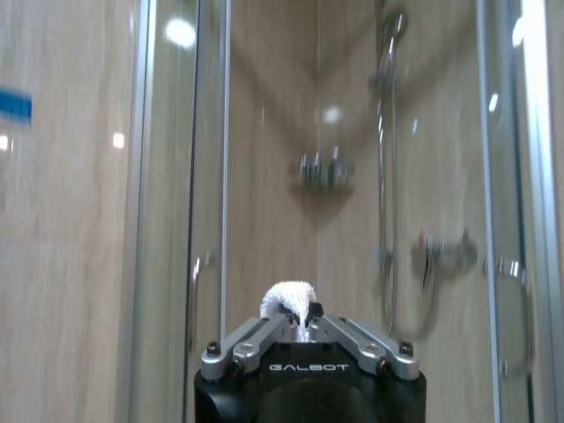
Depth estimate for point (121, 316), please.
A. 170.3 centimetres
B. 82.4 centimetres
B. 82.4 centimetres
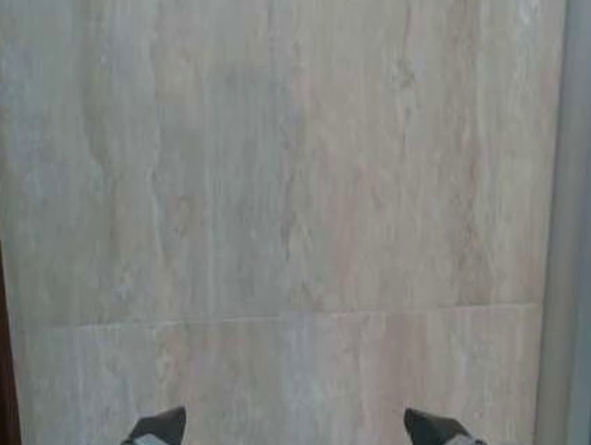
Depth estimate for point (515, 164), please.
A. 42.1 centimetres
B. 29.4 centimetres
A. 42.1 centimetres
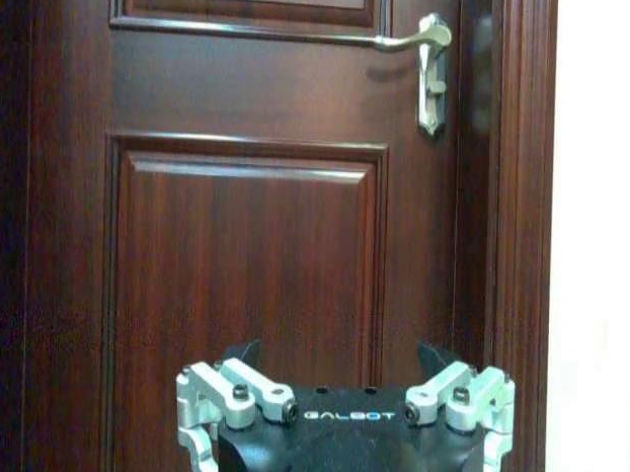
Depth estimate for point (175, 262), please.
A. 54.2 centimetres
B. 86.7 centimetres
A. 54.2 centimetres
